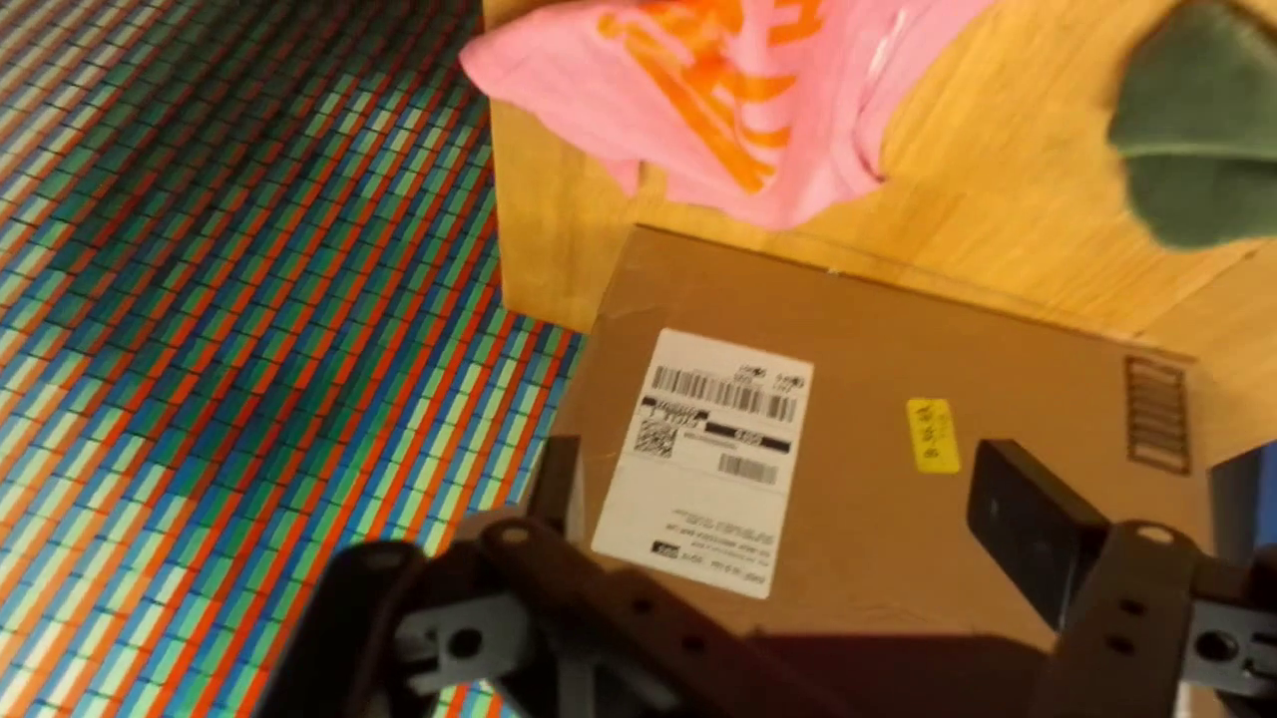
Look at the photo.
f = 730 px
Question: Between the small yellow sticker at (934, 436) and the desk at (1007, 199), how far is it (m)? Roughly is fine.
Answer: approx. 0.15 m

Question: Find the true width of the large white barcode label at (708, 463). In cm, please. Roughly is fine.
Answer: approx. 10 cm

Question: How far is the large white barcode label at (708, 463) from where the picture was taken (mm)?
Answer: approx. 425 mm

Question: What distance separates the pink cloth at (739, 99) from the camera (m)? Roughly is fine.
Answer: approx. 0.34 m

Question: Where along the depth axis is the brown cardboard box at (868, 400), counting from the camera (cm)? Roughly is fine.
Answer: approx. 45 cm

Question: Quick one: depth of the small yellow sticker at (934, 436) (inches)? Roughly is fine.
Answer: approx. 17 in

